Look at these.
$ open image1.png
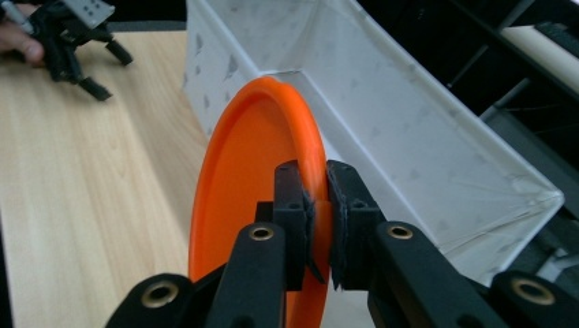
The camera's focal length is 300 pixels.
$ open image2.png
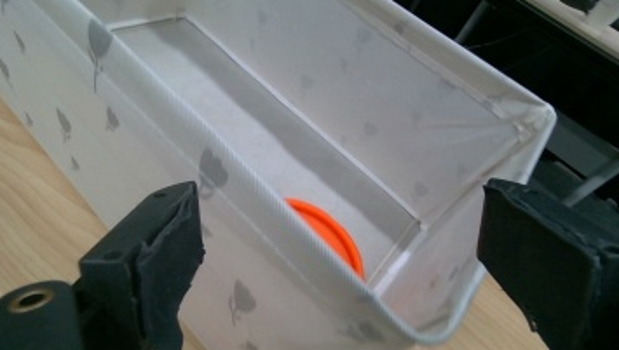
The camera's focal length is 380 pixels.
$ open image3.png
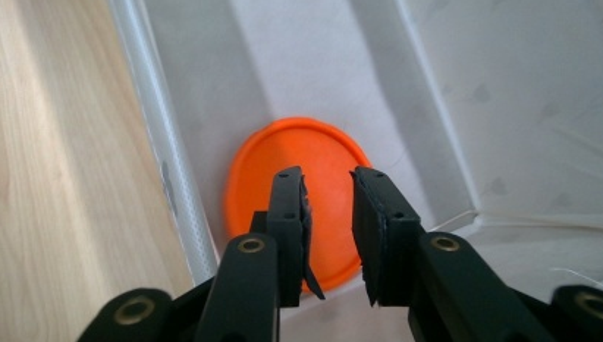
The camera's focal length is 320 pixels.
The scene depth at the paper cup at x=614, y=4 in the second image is 0.947 m.
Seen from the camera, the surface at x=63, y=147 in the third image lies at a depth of 0.257 m.
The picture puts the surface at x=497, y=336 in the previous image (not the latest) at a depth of 0.377 m.
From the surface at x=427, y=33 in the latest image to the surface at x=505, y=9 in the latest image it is 0.086 m.
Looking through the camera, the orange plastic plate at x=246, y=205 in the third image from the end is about 0.202 m away.
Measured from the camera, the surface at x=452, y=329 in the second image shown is 0.144 m away.
